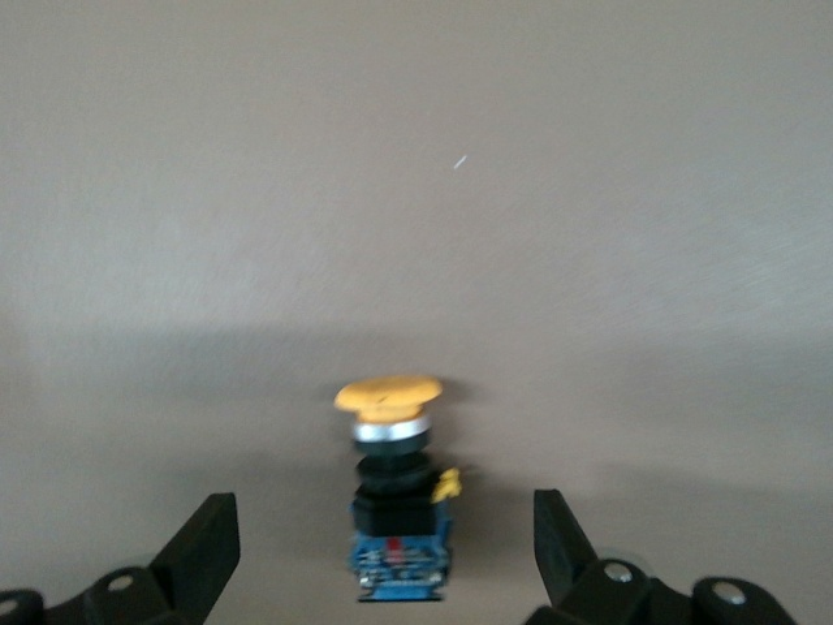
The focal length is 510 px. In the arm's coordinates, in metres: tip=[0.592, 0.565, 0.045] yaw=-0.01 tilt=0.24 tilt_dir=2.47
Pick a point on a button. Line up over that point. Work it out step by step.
Button: at (391, 488)
Going straight down, the gripper lands at: (401, 477)
Error right in the picture ≈ -0.004 m
Error up in the picture ≈ -0.004 m
Picture right, in the arm's axes = (cos(yaw), sin(yaw)) = (cos(-0.01), sin(-0.01)) = (1.000, -0.010)
Picture up, in the arm's axes = (-sin(yaw), cos(yaw)) = (0.010, 1.000)
Move = error right × picture right + error up × picture up = -0.004 × (1.000, -0.010) + (-0.004) × (0.010, 1.000) = (-0.004, -0.004) m
New position = tip + move = (0.592, 0.565) + (-0.004, -0.004) = (0.588, 0.561) m
Length of the move = √((-0.004)² + (-0.004)²) = 0.006 m
Lined up before moving (within 0.02 m)? 0.006 < 0.02, so yes
